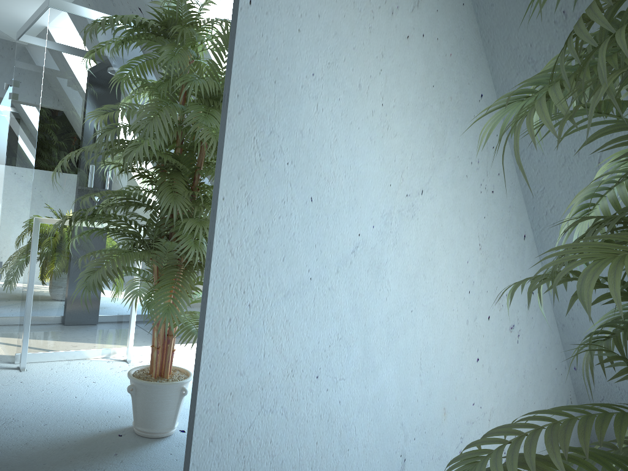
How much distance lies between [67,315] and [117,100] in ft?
1.57

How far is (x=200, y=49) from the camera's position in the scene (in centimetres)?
130

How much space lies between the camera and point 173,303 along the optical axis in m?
1.31

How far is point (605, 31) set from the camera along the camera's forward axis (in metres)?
0.85

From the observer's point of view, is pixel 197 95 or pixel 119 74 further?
pixel 197 95

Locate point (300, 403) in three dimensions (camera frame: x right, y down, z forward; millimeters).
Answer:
(-40, 482, 1563)

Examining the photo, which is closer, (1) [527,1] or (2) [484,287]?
(1) [527,1]

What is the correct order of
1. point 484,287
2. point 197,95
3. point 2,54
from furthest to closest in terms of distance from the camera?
point 484,287 > point 197,95 > point 2,54

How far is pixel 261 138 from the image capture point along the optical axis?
1.40m

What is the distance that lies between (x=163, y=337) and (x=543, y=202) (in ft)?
5.03

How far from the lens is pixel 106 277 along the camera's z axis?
47.7 inches

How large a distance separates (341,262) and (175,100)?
660 mm

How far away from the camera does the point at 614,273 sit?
1.77 feet

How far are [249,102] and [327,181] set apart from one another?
33cm

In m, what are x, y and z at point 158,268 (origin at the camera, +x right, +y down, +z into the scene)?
(-0.37, 0.08, 1.28)

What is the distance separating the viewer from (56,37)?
111 cm

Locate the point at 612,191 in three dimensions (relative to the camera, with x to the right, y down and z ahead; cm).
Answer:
(59, -9, 108)

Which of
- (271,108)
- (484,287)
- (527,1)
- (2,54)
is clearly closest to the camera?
(2,54)

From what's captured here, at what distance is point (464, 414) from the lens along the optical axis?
206cm

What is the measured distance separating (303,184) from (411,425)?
0.95m

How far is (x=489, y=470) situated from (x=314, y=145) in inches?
39.2

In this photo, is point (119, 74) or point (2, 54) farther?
point (119, 74)

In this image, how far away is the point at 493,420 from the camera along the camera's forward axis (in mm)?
2186
